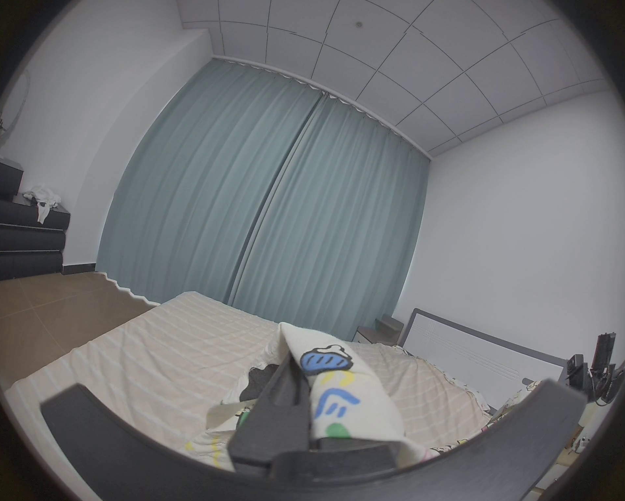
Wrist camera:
What's the camera depth reading for the spot at (387, 303)?
A: 1.80 m
B: 0.86 m
C: 0.41 m
Answer: A
How far is it from the spot at (188, 198) over to the spot at (377, 196)?
A: 1.88 m
B: 1.10 m
Answer: A
So how far is the spot at (224, 216) from the spot at (227, 317)?
A: 1.76 m
B: 0.85 m
C: 0.41 m
Answer: B
how far apart the spot at (387, 303) and the spot at (260, 117)
A: 3.46 m
B: 6.99 m
C: 2.44 m
D: 4.92 m
Answer: C
Distance of the spot at (188, 198) from the lens?
A: 3.28 m
B: 2.05 m
C: 0.80 m
D: 1.28 m
Answer: D
